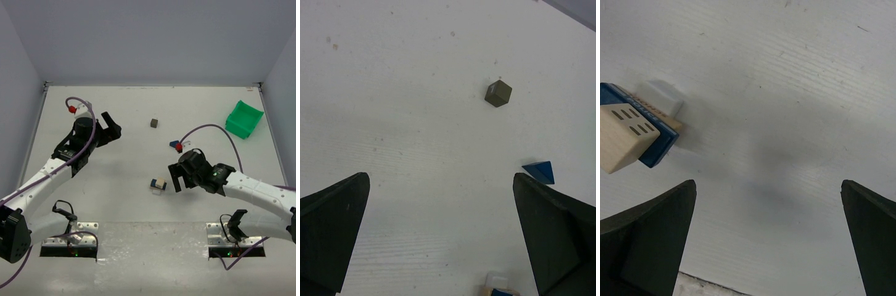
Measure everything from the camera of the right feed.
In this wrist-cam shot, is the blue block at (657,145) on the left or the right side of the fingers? My answer: left.
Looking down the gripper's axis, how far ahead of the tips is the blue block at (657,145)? 2.8 cm more.
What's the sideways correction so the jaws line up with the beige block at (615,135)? It's 8.6 cm to the left.
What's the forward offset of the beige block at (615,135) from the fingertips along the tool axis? That'd be 1.1 cm.
